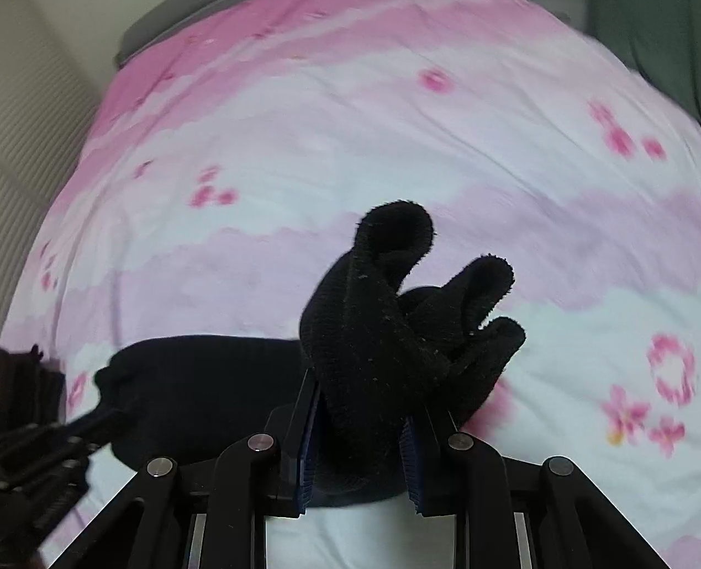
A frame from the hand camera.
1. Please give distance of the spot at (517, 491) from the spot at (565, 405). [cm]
23.5 cm
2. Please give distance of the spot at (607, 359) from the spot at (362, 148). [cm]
36.6 cm
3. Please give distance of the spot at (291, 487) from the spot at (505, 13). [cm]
84.6 cm
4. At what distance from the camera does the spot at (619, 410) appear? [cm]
21.3 cm
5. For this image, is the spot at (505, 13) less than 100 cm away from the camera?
yes
